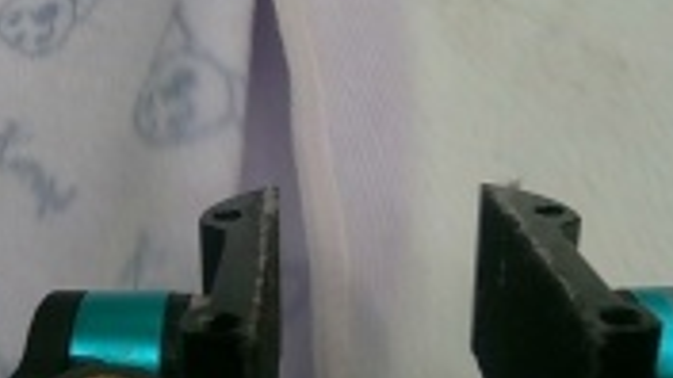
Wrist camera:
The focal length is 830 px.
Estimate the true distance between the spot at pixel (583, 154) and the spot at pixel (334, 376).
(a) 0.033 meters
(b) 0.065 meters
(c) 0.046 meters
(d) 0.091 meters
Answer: (b) 0.065 meters
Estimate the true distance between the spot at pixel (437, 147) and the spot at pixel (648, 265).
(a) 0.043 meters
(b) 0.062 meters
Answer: (a) 0.043 meters
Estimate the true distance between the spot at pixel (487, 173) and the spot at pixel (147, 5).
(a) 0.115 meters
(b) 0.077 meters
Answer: (b) 0.077 meters
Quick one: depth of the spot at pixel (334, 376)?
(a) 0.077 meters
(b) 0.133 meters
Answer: (b) 0.133 meters
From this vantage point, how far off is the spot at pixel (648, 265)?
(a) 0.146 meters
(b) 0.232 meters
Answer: (a) 0.146 meters
